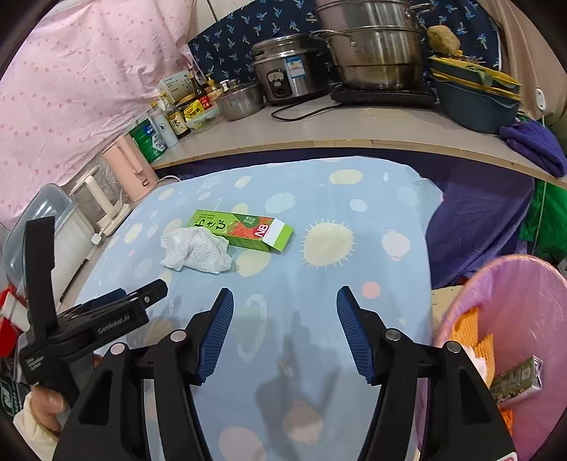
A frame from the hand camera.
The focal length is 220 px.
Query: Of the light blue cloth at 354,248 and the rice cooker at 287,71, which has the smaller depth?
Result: The light blue cloth is nearer the lens.
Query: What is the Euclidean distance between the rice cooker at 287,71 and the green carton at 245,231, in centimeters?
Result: 59.5 centimeters
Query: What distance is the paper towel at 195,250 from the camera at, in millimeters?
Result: That's 272 millimeters.
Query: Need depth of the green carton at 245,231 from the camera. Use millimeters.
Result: The camera is 270 millimeters from the green carton at 245,231.
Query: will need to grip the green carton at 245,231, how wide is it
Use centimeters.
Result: It's about 4.4 centimeters across.
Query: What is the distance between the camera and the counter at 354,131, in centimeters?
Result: The camera is 37.4 centimeters from the counter at 354,131.
